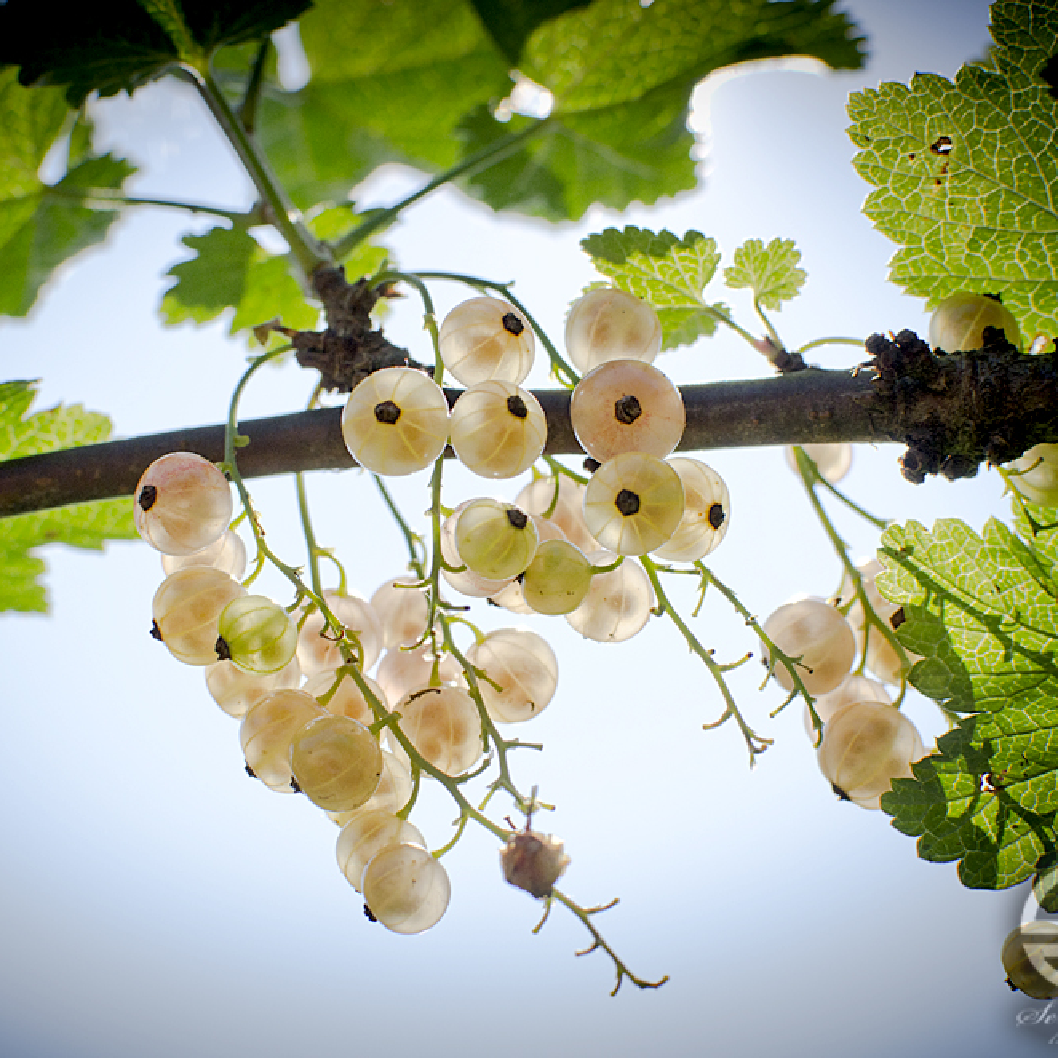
The camera is separated from the cluster of white currant at (475,556) by 73 mm.
The knot on branch at (969,403) lies at roughly 77 mm from the camera.
Measured across, the cluster of white currant at (475,556) comes to 49 mm.
As the crow flies, the cluster of white currant at (475,556) to the knot on branch at (969,403) is 42 mm.
